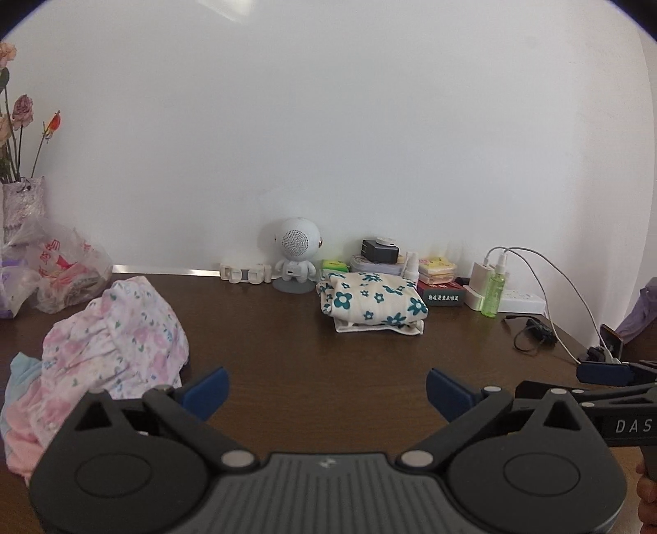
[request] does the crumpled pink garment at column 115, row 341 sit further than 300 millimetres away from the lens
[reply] No
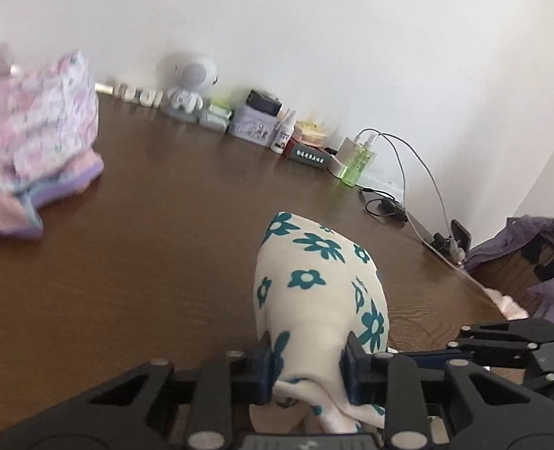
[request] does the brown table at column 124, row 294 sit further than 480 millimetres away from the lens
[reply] No
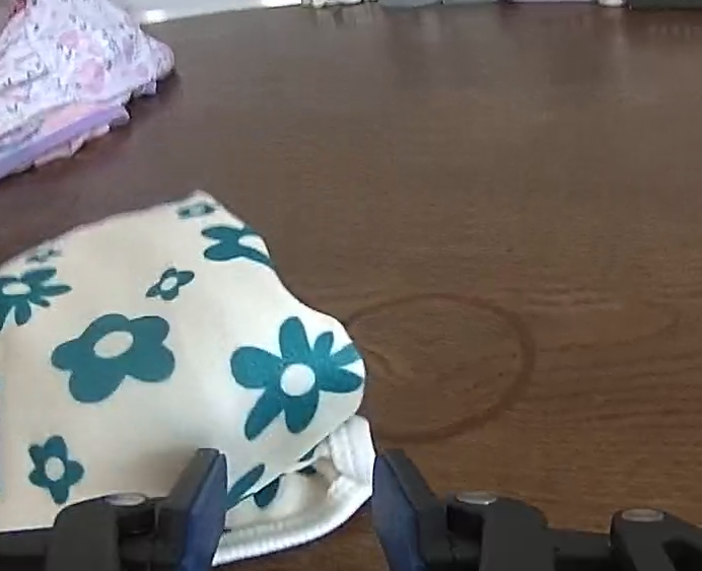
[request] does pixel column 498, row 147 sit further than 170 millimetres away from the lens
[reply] Yes
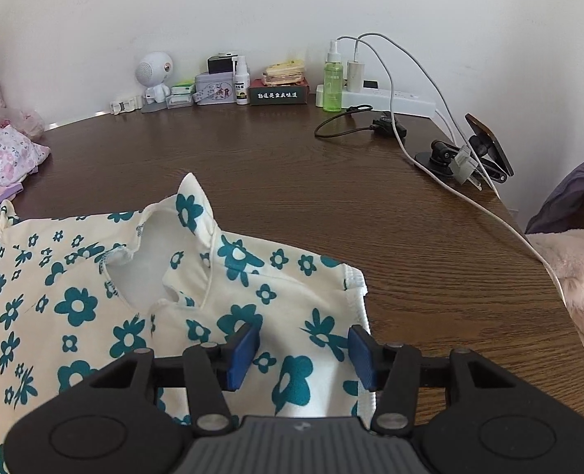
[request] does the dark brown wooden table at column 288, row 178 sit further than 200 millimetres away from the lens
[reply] Yes
